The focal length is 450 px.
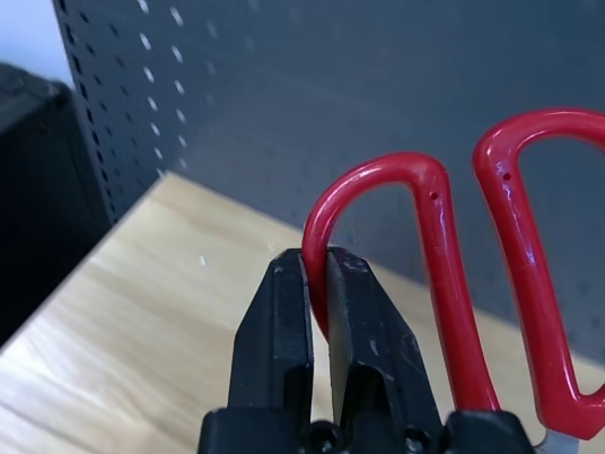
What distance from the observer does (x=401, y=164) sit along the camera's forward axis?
112 millimetres

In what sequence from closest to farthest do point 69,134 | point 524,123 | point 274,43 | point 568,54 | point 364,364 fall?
point 364,364 → point 524,123 → point 568,54 → point 274,43 → point 69,134

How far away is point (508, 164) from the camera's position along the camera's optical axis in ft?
0.35

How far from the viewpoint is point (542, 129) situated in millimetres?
106

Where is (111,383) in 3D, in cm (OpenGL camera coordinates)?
(-11.3, -9.2, -25.4)

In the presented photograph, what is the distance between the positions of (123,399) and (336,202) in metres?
0.21

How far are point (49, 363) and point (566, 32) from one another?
1.034 ft

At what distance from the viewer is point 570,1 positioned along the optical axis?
0.18 meters

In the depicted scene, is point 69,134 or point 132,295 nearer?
point 132,295

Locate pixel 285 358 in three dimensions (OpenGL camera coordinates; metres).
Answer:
(-0.003, -0.023, -0.078)

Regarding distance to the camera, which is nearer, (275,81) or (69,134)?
(275,81)

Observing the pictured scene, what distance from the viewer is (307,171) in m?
0.30

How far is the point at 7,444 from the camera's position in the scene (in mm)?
225

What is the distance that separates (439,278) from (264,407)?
0.06 meters

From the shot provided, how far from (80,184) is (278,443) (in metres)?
0.70

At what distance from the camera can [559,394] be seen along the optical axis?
10.8 cm

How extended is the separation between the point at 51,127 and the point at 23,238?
16.2 centimetres

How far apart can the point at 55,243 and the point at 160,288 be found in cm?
46.2

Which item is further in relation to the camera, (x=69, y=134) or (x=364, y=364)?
(x=69, y=134)

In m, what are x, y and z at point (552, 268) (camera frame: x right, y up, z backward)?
(0.154, -0.026, -0.278)

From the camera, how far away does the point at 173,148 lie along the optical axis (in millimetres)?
343

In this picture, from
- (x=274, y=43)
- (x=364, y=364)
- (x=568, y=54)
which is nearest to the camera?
(x=364, y=364)

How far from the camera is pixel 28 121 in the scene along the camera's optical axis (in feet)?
1.76
